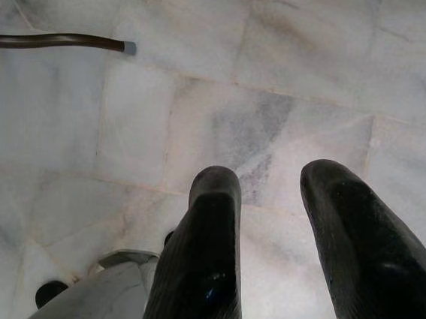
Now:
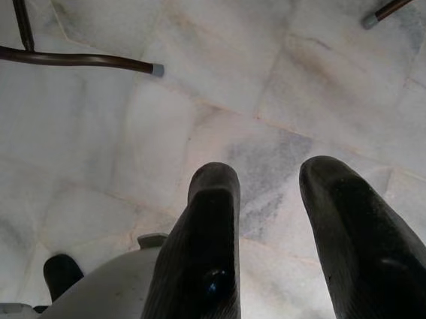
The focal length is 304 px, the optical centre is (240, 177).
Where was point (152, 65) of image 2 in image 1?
[123, 43]
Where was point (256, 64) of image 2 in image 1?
[227, 31]
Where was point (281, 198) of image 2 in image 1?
[270, 158]
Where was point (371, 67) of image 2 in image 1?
[339, 20]
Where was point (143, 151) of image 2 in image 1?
[126, 130]
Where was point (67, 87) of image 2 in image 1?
[39, 77]
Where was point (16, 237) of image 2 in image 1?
[4, 236]
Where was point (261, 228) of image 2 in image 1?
[254, 191]
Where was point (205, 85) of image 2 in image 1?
[179, 57]
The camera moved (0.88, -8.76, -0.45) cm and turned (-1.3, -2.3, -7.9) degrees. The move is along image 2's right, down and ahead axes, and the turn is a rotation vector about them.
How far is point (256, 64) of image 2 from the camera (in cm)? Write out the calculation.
Same point in image 1: (227, 31)
Lens distortion: small
Without the rotation = (227, 31) rotated by (1.3, 2.3, 7.9) degrees = (260, 23)
Disparity in y = 23 - 64 = -41 px
Pixels from centre = 23 - 177 = -154 px
Depth = (focal length × move down - pixels from centre × move ahead) / disparity = (304 × (-8.76) - (-154) × (-0.45)) / (-41) = (-2663.04 - 69.3) / (-41) = -2732.34 / (-41) = 66.6 cm
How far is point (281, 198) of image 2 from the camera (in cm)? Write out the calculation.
Same point in image 1: (270, 158)
Lens distortion: small
Without the rotation = (270, 158) rotated by (1.3, 2.3, 7.9) degrees = (285, 156)
Disparity in y = 156 - 198 = -42 px
Pixels from centre = 156 - 177 = -21 px
Depth = (focal length × move down - pixels from centre × move ahead) / disparity = (304 × (-8.76) - (-21) × (-0.45)) / (-42) = (-2663.04 - 9.45) / (-42) = -2672.49 / (-42) = 63.6 cm
